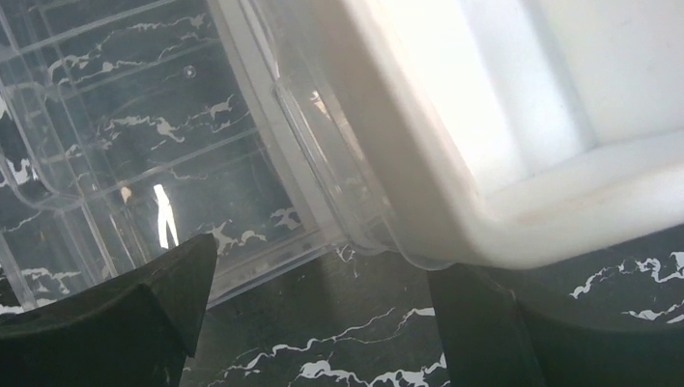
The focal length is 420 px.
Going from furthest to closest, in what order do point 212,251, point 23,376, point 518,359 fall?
point 212,251
point 518,359
point 23,376

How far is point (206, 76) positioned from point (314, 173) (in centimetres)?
10.2

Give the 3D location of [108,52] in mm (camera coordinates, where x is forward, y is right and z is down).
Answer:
(277, -159, -96)

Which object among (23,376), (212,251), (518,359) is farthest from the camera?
(212,251)

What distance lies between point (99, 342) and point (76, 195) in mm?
235

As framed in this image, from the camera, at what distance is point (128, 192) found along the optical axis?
273 millimetres

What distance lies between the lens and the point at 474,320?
4.06 inches

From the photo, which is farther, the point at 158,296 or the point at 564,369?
the point at 158,296

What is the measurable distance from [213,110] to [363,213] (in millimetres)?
129

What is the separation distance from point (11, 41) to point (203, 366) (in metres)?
0.250

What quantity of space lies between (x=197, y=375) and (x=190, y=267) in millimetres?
187

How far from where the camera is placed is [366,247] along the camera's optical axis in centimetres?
30.5

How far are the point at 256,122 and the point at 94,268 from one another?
145 mm

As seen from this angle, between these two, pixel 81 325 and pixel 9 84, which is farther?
pixel 9 84

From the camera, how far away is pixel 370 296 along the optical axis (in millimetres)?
302

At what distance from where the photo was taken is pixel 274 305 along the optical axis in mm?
287

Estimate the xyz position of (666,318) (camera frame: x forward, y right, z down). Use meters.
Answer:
(0.352, 0.265, 0.103)

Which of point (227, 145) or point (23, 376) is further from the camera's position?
point (227, 145)

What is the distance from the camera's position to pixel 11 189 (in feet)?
0.845

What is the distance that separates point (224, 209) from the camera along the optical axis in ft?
0.934

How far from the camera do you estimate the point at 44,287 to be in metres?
0.258

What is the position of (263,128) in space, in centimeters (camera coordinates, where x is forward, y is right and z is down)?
(29.5, -5.6, -4.6)

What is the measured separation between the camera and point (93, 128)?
0.271 m
